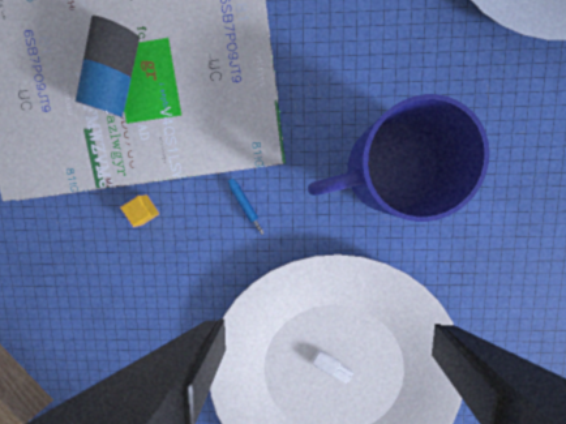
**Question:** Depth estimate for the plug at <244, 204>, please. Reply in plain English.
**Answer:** 0.306 metres from the camera.

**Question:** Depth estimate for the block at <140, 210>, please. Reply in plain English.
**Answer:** 0.301 metres from the camera.

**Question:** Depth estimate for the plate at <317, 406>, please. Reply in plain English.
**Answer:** 0.318 metres from the camera.

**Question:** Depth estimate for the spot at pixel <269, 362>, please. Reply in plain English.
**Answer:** 0.318 metres from the camera.

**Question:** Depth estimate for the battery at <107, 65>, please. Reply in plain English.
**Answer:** 0.269 metres from the camera.

